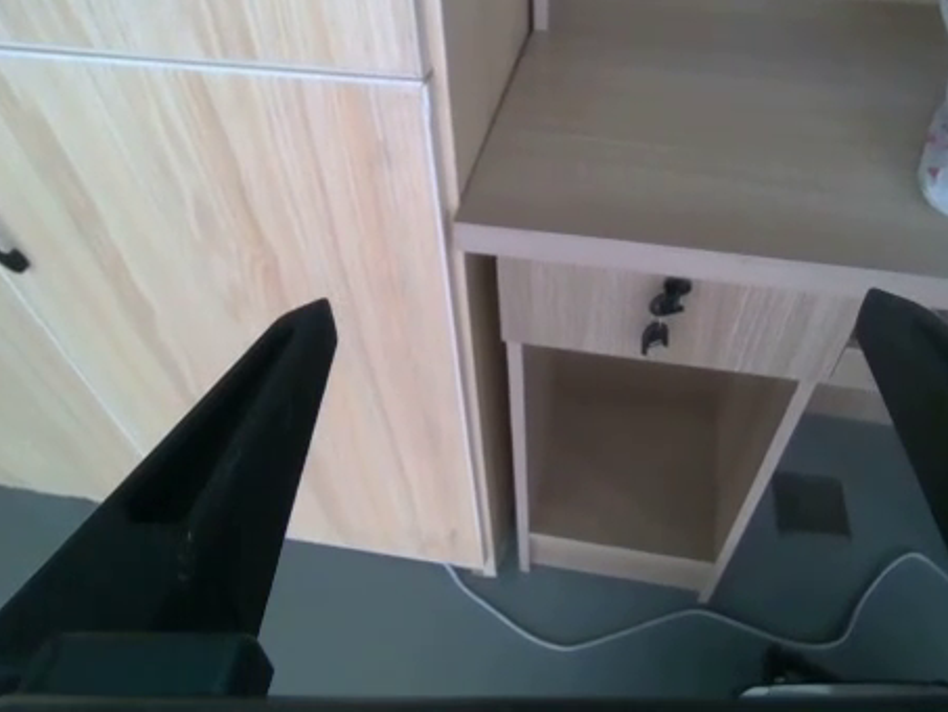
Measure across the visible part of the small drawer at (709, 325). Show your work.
Physical size ≈ 28.5 cm
Endpoints: (500, 301), (843, 341)
Apparent size = √((843 − 500)² + (341 − 301)²) = 345 px
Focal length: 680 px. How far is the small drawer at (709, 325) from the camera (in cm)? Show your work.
Depth = focal length × physical size ÷ apparent size = 680 × 28.5 ÷ 345 = 56.2 cm
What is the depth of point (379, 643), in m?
0.98
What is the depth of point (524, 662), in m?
0.97
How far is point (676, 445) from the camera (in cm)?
104.4
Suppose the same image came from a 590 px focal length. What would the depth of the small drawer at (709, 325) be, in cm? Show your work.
Depth = focal length × physical size ÷ apparent size = 590 × 28.5 ÷ 345 = 48.7 cm
